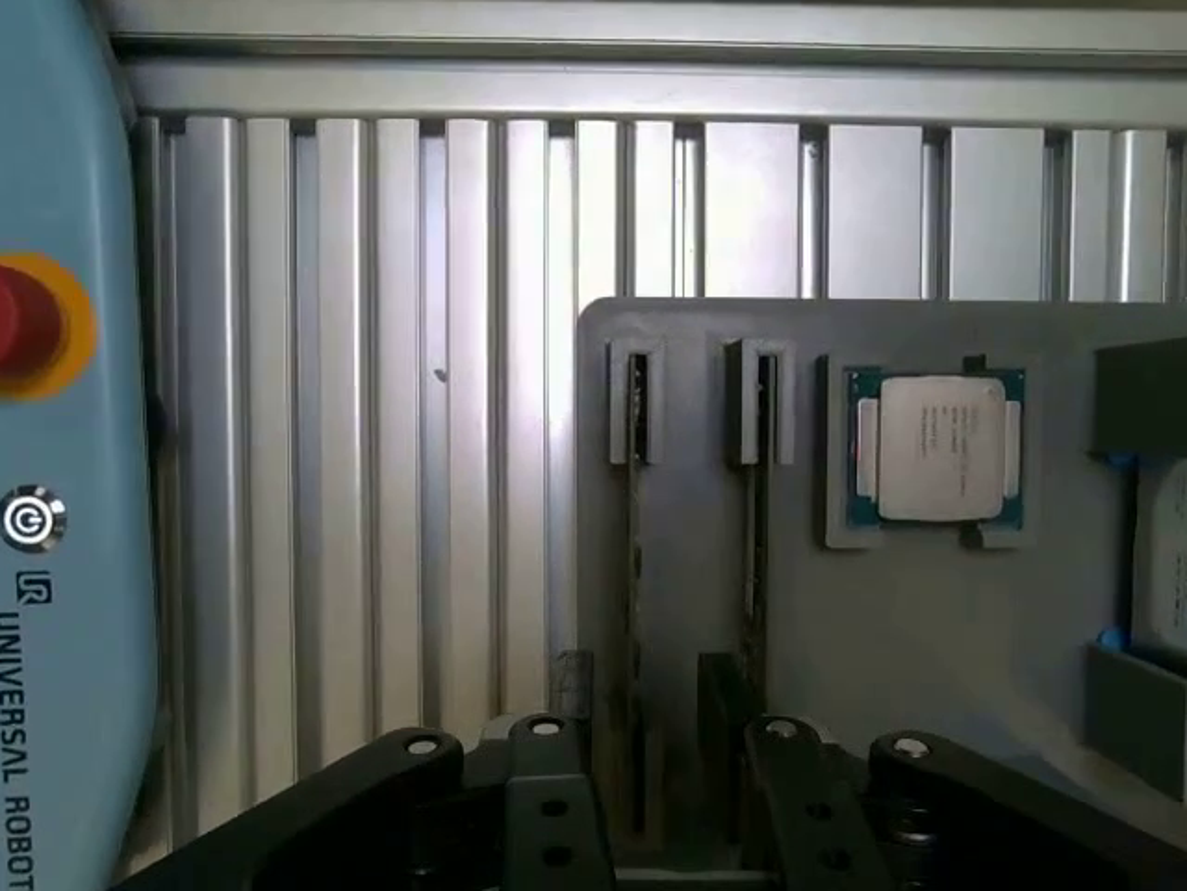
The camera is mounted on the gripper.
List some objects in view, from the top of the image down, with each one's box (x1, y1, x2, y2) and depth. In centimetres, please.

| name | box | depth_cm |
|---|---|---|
| dark gray plastic holder | [1085, 338, 1187, 802] | 20.9 |
| CPU processor chip | [848, 368, 1024, 527] | 21.2 |

